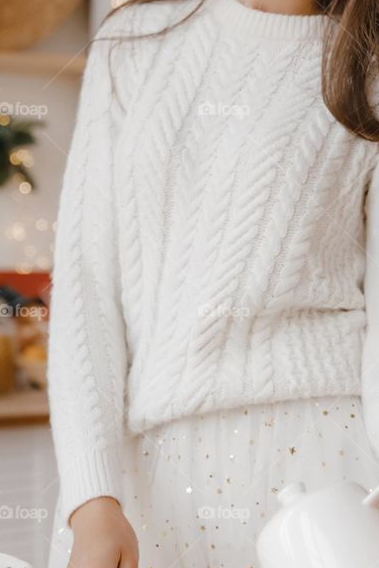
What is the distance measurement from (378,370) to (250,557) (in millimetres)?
250

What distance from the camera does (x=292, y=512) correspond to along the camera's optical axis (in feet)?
2.56

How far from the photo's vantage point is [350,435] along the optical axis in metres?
1.42

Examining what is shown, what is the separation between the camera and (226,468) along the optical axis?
4.57ft

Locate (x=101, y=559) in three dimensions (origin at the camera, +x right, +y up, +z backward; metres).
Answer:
(-0.08, -0.25, -1.15)

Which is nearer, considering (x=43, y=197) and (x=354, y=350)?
(x=354, y=350)

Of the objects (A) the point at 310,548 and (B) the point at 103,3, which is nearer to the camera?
(A) the point at 310,548

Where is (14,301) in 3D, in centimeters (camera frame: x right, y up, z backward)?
(-46, -4, -326)

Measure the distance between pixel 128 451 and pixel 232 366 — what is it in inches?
6.6

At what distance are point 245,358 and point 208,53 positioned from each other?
0.35 metres

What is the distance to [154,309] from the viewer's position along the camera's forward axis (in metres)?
1.38

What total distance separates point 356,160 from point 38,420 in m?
1.78

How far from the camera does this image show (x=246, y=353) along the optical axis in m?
1.37

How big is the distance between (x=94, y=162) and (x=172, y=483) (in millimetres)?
370

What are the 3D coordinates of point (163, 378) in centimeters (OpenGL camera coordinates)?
(-3, -10, -136)

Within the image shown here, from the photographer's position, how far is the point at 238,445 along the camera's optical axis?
4.57 feet

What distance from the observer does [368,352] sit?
1.41 m

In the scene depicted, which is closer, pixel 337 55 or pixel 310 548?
pixel 310 548

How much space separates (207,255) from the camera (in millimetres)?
1372

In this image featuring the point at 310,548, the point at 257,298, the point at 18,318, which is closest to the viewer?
the point at 310,548

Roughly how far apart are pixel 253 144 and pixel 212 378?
0.87 feet

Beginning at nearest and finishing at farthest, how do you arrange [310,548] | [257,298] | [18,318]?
[310,548]
[257,298]
[18,318]

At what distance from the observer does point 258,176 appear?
1382 mm
